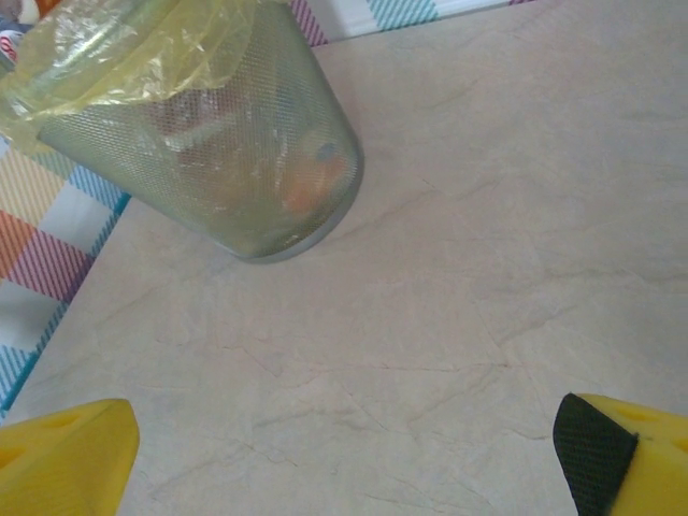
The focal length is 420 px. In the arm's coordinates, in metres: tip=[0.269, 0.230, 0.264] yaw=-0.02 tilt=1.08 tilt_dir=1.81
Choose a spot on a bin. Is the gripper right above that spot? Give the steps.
Bin: pixel (252, 158)
Spot straight below the gripper: (506, 490)
Error right in the image ~ -0.134 m
Error up in the image ~ 0.239 m
Image right, in the arm's axes = (cos(yaw), sin(yaw)) = (cos(-0.02), sin(-0.02)) = (1.000, -0.020)
Image up, in the arm's axes = (-sin(yaw), cos(yaw)) = (0.020, 1.000)
Move = error right * image right + error up * image up = -0.134 * (1.000, -0.020) + 0.239 * (0.020, 1.000) = (-0.129, 0.242) m
Goal = tip + move = (0.269, 0.230) + (-0.129, 0.242) = (0.140, 0.472) m
Distance to move = sqrt((-0.129)**2 + 0.242**2) = 0.274 m
Lined up (within 0.02 m)? 0.274 >= 0.02, so no
